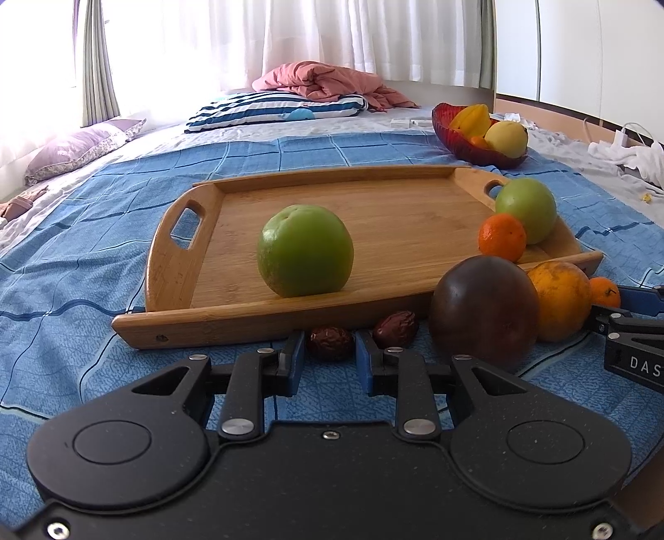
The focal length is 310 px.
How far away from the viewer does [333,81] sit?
1.04m

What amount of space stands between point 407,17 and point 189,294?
188.6 centimetres

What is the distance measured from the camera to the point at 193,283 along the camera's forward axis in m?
0.21

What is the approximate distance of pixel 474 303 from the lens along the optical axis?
13.2 cm

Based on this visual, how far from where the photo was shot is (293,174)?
36.7cm

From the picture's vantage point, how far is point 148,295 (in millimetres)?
168

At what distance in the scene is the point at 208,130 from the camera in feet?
3.46

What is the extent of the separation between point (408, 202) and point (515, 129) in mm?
343

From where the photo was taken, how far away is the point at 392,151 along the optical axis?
546 mm

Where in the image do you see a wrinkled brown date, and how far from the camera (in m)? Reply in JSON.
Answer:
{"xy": [331, 343], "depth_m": 0.156}

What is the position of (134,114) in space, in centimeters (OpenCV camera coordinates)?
(-110.9, -83.1, 134.1)

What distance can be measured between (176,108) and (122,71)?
0.43 m

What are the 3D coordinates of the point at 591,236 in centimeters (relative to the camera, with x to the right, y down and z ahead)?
(29.4, -2.8, 25.5)

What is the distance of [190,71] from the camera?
1.31m

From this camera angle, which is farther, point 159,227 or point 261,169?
point 261,169

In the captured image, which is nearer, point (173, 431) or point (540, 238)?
point (173, 431)

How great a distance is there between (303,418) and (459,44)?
6.717ft

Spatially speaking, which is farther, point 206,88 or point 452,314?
point 206,88
